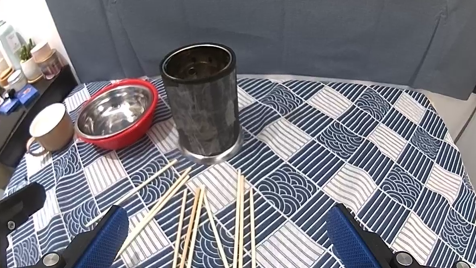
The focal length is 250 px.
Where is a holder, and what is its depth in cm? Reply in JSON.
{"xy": [203, 108], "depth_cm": 32.8}
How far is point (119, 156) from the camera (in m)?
0.437
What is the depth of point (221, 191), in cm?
37.3
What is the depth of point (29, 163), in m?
0.443
